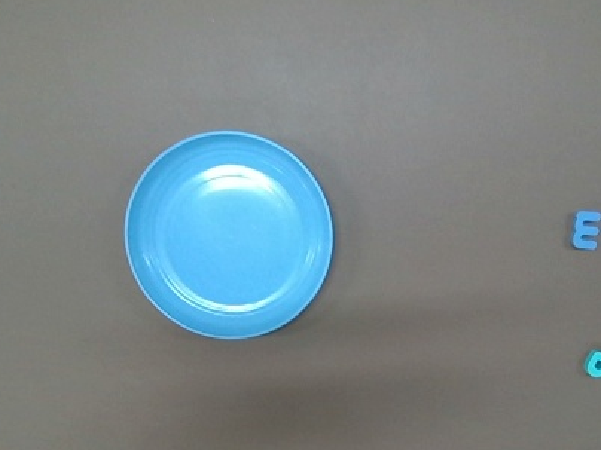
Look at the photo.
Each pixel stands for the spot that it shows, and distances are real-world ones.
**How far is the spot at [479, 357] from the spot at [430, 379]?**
Roughly 0.055 m.

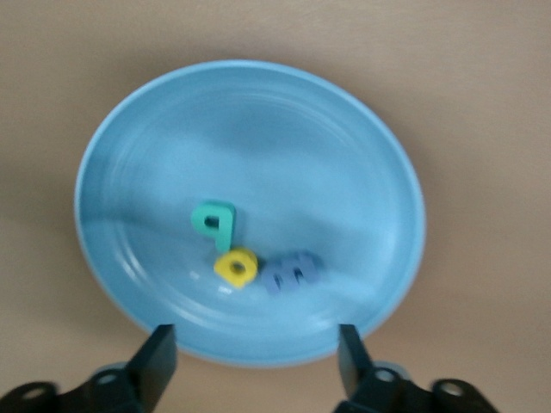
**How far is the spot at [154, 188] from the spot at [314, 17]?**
Roughly 0.127 m.

